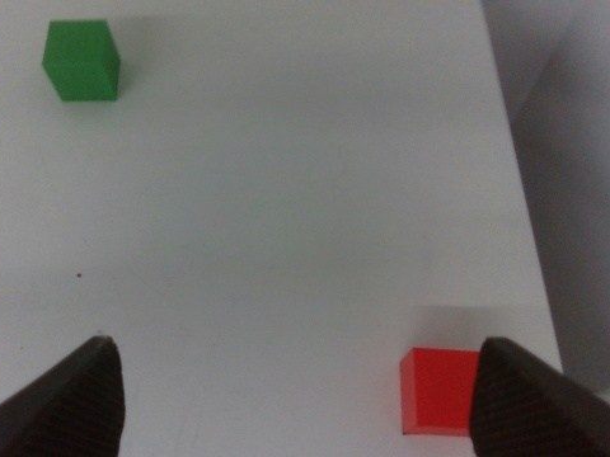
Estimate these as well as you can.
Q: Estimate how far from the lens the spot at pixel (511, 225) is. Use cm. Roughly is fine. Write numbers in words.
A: Forty-eight centimetres.
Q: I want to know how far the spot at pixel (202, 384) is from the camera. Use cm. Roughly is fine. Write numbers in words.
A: Forty-two centimetres.
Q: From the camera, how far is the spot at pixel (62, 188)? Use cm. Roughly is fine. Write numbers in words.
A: Forty-seven centimetres.
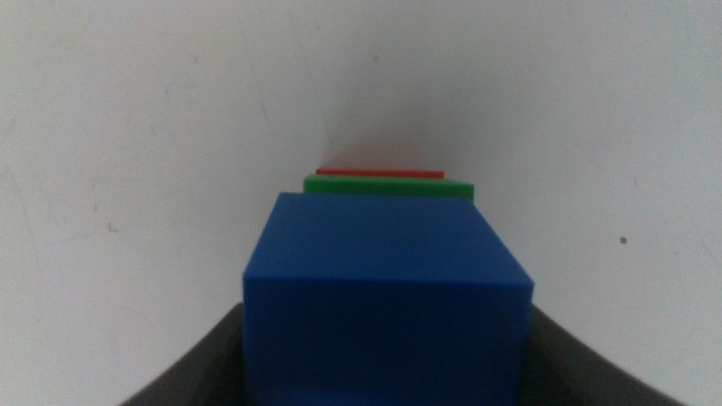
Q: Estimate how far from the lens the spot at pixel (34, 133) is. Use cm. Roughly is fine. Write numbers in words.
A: Twenty-three centimetres.
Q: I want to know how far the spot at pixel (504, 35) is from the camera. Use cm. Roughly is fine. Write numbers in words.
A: Twenty-four centimetres.
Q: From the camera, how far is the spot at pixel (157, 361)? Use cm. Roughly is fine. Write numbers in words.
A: Twenty-four centimetres.
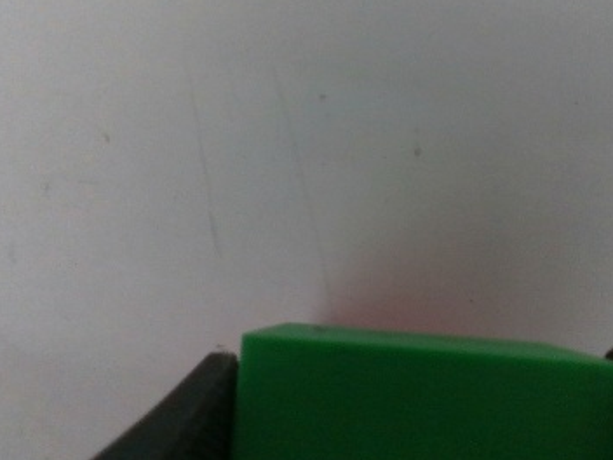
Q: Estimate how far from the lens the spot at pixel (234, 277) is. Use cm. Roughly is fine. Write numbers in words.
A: Twenty centimetres.
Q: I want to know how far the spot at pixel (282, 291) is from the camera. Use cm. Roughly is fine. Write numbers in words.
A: Twenty centimetres.
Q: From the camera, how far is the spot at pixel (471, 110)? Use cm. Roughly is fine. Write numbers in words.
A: Twenty centimetres.
